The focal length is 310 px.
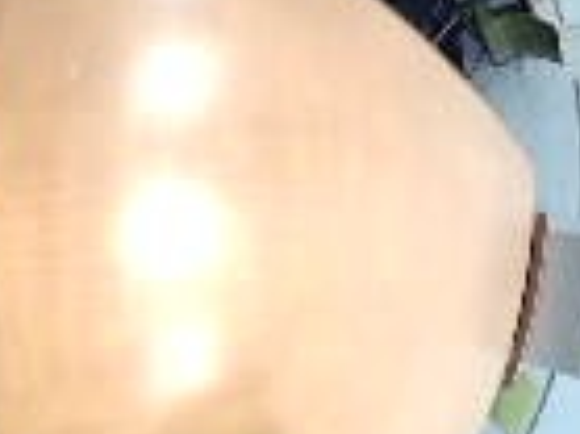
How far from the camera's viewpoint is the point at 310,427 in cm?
8.0

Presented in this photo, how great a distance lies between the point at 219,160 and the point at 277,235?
0.020 meters

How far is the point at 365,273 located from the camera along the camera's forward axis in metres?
0.090

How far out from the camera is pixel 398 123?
9.9cm

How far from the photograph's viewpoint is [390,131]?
0.314 feet

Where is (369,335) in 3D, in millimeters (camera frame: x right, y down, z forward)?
(26, 35, 94)

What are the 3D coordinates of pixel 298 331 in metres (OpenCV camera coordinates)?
(0.003, 0.027, 0.074)

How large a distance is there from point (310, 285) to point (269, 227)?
19 millimetres

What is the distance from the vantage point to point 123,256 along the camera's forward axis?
0.151 feet

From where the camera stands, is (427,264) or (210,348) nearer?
(210,348)

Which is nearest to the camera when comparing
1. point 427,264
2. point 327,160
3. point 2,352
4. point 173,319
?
point 2,352

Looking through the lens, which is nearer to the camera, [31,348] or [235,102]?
[31,348]

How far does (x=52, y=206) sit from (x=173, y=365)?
1.44 inches

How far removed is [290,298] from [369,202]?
0.118ft

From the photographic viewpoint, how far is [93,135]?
4.3 cm

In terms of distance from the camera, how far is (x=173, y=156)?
0.170ft

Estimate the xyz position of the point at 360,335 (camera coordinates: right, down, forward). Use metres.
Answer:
(0.022, 0.034, 0.091)

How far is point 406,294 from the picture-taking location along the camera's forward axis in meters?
0.107

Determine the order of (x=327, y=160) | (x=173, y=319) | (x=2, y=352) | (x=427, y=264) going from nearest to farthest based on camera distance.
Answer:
(x=2, y=352) → (x=173, y=319) → (x=327, y=160) → (x=427, y=264)

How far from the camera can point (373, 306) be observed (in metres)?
0.094

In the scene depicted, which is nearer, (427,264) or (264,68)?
(264,68)
